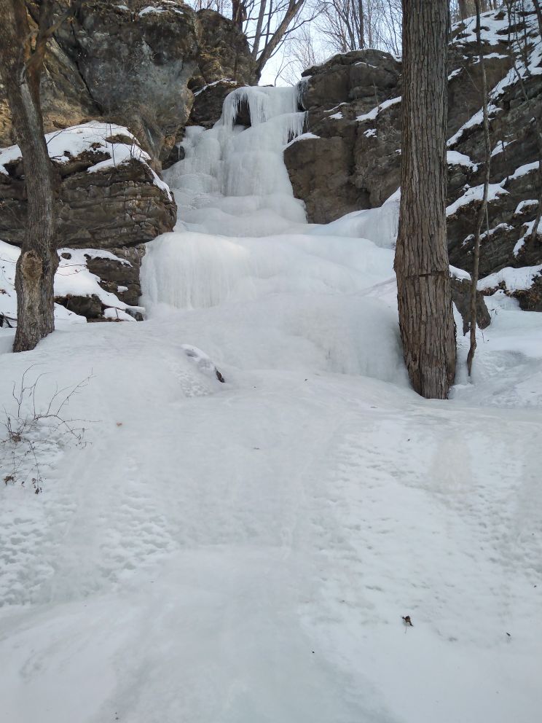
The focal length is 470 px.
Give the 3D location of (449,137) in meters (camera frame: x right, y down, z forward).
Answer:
(4.00, -5.04, 10.58)

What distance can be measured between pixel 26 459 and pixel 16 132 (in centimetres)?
281

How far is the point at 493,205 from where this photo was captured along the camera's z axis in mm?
8125

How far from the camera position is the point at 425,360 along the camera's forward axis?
4020mm

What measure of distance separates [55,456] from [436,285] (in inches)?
123

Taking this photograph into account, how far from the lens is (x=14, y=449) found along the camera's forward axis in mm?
2424

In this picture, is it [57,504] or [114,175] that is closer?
[57,504]

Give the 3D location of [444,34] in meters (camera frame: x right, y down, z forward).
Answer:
(1.36, -2.55, 3.67)

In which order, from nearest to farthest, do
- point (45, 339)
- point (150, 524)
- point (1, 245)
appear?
1. point (150, 524)
2. point (45, 339)
3. point (1, 245)

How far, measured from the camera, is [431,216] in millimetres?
3881

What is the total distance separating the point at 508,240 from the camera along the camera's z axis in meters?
7.72

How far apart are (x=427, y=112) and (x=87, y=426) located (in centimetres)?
348

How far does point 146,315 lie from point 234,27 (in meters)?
13.5

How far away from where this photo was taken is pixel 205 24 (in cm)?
1558

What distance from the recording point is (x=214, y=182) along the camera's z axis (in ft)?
41.9

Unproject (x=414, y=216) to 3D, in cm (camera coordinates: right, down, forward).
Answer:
(120, -121, 392)

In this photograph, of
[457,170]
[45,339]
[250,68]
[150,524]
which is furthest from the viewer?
[250,68]

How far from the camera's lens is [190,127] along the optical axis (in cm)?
1391

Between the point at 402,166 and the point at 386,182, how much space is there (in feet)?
26.6

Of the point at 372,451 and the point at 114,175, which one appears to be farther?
the point at 114,175

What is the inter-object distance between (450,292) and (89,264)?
5.75 m

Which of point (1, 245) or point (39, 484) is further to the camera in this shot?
point (1, 245)

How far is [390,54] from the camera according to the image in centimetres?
1236
